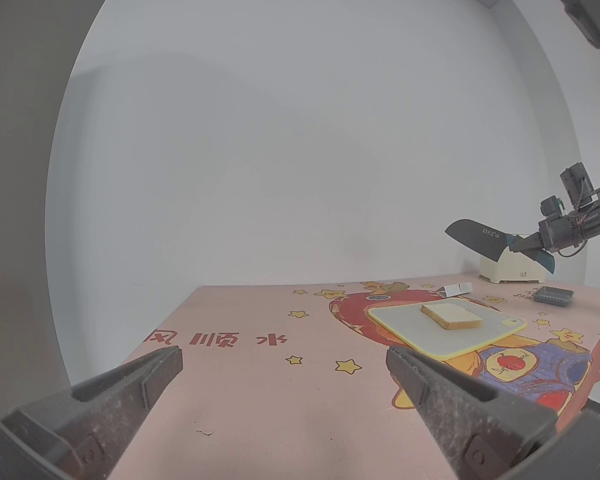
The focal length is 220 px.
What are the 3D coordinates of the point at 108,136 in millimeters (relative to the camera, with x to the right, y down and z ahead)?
(-600, -338, 502)

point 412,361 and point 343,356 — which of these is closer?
point 412,361

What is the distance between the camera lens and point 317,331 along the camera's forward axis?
0.326m

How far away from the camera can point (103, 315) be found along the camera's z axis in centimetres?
51.0

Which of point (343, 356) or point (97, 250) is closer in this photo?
point (343, 356)

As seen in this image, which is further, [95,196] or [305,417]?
[95,196]

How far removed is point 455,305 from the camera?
1.241 ft

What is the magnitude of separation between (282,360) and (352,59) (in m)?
0.944

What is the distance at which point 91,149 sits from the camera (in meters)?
0.490

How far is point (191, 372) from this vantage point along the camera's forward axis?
19.7cm

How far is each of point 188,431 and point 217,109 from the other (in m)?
0.731

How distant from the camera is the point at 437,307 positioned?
0.377 meters

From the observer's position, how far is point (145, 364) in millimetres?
69

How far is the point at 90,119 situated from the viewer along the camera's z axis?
0.481 metres

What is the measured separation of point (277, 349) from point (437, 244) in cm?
73.1

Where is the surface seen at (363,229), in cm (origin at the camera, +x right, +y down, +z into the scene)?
(19.9, -3.2, 68.0)

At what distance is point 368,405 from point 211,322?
272mm
